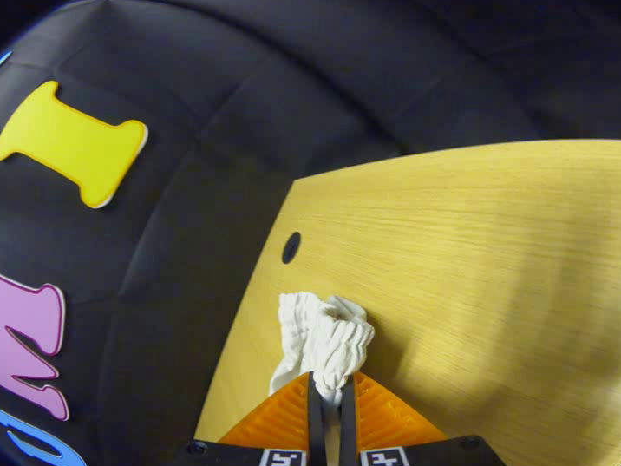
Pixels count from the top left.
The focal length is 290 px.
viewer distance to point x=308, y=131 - 21.5 inches
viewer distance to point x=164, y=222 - 16.8 inches
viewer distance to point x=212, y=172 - 19.0 inches
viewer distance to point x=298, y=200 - 20.5 inches
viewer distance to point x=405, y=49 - 14.1 inches
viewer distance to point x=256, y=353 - 14.7 inches
